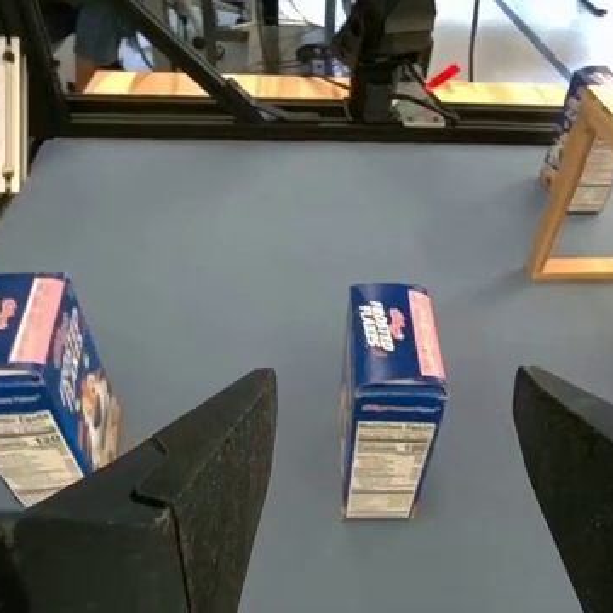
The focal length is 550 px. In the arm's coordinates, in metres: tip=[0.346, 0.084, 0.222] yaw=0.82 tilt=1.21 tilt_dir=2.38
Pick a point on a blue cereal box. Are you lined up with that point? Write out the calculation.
Blue cereal box: pixel (24, 385)
Spot straight below the gripper: below the image
Offset right in the image ≈ -0.150 m
Offset up in the image ≈ 0.084 m
Image right, in the arm's axes = (cos(yaw), sin(yaw)) = (cos(0.82), sin(0.82)) = (0.682, 0.731)
Image up, in the arm's axes = (-sin(yaw), cos(yaw)) = (-0.731, 0.682)
Move = offset right × image right + offset up × image up = -0.150 × (0.682, 0.731) + 0.084 × (-0.731, 0.682) = (-0.164, -0.052) m
Goal = tip + move = (0.346, 0.084) + (-0.164, -0.052) = (0.182, 0.032) m
Distance to move = √((-0.164)² + (-0.052)²) = 0.172 m
Lined up (within 0.02 m)? 0.172 ≥ 0.02, so no
